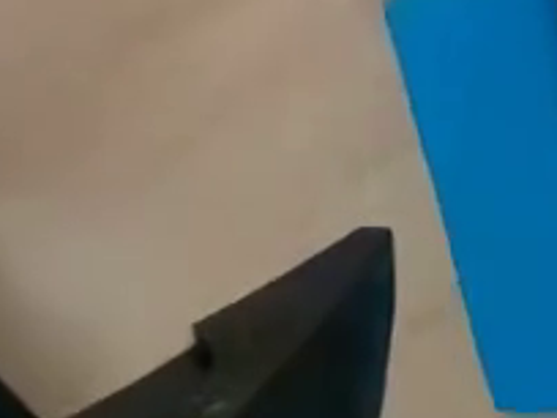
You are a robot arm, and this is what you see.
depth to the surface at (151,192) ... 0.18 m.
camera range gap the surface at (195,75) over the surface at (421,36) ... 0.04 m.
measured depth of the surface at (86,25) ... 0.17 m.
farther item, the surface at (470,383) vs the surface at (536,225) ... The surface at (470,383).
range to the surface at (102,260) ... 0.19 m.
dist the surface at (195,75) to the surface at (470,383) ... 0.08 m.
